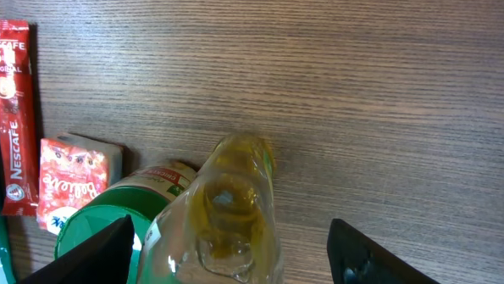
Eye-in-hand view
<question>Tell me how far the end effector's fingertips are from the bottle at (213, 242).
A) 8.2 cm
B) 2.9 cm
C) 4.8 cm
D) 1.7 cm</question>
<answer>D</answer>
